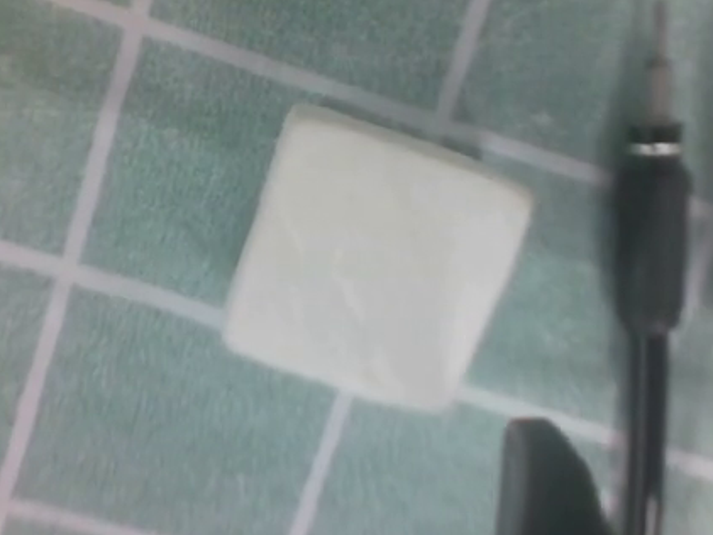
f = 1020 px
point (55, 266) depth value: 21.7 cm.
the thin black precision driver at (651, 310) depth value: 21.3 cm.
point (92, 11) depth value: 21.7 cm.
point (253, 478) depth value: 22.0 cm.
point (546, 361) depth value: 21.9 cm.
point (390, 520) depth value: 22.6 cm.
